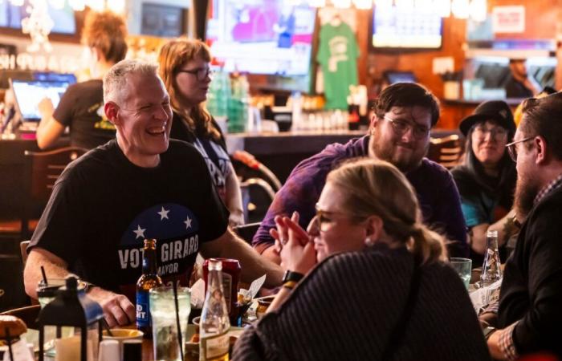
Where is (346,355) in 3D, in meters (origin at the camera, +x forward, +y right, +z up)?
(1.88, 0.14, -0.37)

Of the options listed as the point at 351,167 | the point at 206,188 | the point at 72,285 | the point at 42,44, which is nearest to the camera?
the point at 72,285

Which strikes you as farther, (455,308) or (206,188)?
(206,188)

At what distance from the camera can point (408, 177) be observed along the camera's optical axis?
12.5ft

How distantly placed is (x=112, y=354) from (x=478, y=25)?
11.6 meters

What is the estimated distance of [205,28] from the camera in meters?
7.95

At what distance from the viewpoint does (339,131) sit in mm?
8656

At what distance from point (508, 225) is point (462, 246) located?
60 centimetres

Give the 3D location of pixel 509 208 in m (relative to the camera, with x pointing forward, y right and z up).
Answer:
(4.93, 1.24, -0.15)

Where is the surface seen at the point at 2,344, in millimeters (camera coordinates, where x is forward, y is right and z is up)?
(2195, -674, -398)

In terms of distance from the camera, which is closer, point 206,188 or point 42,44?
point 206,188

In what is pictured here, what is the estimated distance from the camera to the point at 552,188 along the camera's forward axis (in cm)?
263

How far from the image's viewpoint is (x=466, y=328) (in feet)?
6.81

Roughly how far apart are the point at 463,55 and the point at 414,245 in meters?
10.5

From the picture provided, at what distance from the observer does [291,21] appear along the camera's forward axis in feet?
33.5

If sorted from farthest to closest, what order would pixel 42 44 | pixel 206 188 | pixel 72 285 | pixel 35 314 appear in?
pixel 42 44 → pixel 206 188 → pixel 35 314 → pixel 72 285

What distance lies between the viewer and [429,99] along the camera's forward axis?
3.71 metres

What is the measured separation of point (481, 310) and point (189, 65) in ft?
7.70

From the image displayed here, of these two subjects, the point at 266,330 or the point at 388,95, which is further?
the point at 388,95

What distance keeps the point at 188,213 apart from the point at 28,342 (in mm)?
990

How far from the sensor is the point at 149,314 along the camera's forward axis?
244cm

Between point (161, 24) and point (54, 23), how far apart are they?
57.7 inches

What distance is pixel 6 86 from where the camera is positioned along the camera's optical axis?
7.29m
